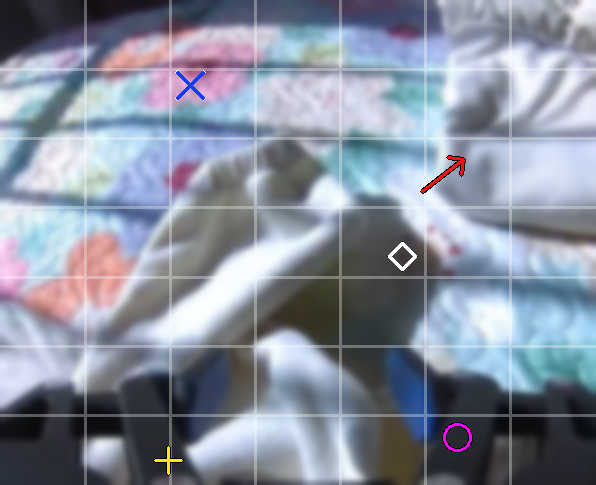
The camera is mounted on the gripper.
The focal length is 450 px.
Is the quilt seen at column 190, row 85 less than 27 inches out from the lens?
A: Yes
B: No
A
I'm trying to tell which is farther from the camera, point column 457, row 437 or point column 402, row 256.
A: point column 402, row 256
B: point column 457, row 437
A
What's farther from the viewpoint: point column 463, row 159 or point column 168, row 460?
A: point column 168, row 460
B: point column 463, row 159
B
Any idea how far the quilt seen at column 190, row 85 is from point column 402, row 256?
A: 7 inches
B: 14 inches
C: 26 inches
B
